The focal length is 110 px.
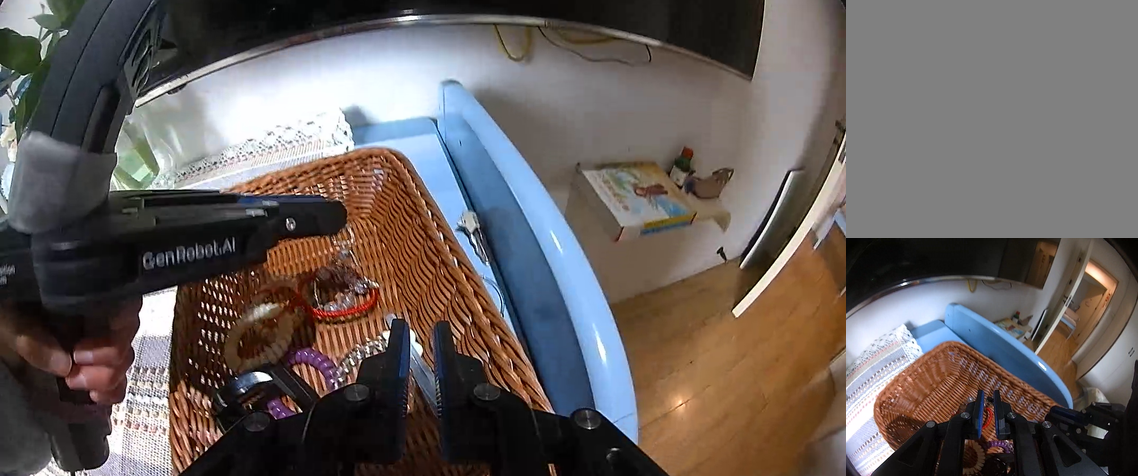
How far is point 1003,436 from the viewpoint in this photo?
0.220ft

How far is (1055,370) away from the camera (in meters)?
1.491

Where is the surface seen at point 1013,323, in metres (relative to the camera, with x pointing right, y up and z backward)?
(0.159, 0.258, -0.704)

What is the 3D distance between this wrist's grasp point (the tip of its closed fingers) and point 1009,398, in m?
0.069

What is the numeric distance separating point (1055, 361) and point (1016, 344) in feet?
5.811

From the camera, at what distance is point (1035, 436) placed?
6.3cm

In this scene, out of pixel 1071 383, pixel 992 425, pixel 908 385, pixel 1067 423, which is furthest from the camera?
pixel 1071 383

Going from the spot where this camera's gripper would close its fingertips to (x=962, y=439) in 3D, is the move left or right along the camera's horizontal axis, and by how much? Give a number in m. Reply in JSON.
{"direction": "left", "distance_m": 0.017}

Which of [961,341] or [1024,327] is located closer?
[961,341]

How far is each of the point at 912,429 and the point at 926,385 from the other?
7.9cm

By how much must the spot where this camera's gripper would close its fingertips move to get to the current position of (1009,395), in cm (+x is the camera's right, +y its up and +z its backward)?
(3.5, -1.9, -5.2)

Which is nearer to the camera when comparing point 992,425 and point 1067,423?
point 1067,423

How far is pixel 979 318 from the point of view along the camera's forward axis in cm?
23.9

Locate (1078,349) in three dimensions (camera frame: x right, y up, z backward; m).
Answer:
(1.711, 0.260, -1.643)

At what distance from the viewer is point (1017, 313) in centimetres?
73.9

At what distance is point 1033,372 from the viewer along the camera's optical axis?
0.665 ft

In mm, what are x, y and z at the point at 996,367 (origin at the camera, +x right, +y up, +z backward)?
(11, -8, -182)

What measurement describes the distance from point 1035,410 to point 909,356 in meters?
0.290

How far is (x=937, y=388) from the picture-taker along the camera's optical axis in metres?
0.183

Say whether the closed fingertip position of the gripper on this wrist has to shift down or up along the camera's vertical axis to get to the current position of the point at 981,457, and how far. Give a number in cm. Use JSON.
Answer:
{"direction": "down", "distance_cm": 8.7}

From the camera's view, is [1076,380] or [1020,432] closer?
[1020,432]

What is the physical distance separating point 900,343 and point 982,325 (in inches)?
8.77

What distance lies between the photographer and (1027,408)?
177mm

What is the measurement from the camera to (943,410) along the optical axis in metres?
0.161

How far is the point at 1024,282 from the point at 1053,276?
2.989ft

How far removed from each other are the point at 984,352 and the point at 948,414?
6.46 inches

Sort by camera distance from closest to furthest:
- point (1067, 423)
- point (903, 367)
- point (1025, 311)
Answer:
point (1067, 423) < point (903, 367) < point (1025, 311)
